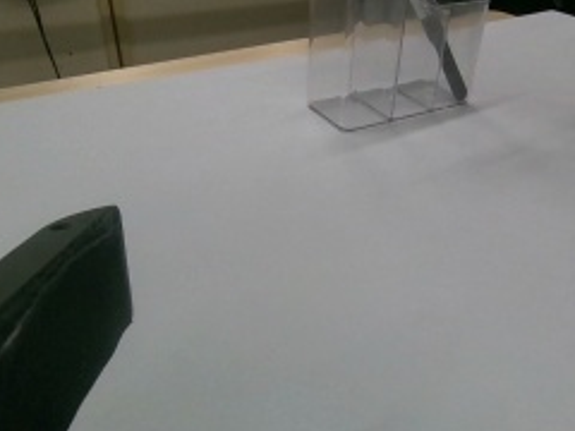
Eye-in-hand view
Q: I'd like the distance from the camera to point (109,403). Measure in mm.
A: 198 mm
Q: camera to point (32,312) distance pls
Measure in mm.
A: 66 mm
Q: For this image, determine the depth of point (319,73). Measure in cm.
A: 38.1 cm
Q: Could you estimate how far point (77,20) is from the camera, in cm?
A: 137.3 cm
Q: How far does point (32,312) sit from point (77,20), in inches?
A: 59.1 in
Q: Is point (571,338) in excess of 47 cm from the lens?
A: no
